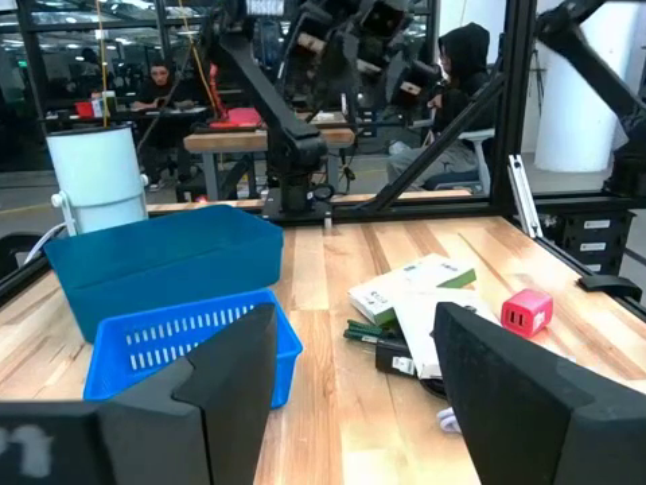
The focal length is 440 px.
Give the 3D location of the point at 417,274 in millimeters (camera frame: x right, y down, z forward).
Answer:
(104, 35, 481)

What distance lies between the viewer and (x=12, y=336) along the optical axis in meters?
0.466

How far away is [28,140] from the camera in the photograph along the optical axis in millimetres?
4368

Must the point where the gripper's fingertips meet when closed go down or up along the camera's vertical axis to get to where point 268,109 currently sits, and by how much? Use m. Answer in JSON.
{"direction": "up", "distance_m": 0.243}

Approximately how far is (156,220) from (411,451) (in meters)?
0.470

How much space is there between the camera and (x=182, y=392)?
62 mm

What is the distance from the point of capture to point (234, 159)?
9.216 ft

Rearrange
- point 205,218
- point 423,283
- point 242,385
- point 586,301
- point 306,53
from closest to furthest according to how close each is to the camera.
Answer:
point 242,385 → point 423,283 → point 586,301 → point 306,53 → point 205,218

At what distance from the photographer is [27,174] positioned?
14.764 ft

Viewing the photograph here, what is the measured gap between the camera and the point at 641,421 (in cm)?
4.8

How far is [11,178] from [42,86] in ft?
3.442

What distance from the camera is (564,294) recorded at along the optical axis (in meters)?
0.507

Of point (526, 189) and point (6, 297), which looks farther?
point (526, 189)

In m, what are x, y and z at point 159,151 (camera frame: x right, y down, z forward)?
(-1.370, -0.759, 3.639)

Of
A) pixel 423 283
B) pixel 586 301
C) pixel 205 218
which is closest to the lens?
pixel 423 283

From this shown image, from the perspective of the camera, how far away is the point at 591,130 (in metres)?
4.226

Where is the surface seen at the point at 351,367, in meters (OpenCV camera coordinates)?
(0.026, 0.114, 0.397)

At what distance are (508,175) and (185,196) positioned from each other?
7.636ft

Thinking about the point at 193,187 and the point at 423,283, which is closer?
the point at 423,283

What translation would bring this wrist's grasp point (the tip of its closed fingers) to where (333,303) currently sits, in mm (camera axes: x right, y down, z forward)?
(2, 51, 399)

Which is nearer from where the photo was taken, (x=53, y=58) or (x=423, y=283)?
(x=423, y=283)

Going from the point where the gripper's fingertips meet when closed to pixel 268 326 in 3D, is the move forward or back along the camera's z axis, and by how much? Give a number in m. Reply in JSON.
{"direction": "back", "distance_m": 0.019}

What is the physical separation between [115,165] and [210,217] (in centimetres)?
15.2

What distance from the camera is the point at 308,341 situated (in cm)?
43.8

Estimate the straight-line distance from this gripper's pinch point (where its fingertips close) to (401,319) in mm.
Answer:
281

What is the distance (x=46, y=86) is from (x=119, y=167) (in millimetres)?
4455

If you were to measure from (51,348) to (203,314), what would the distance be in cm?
17.7
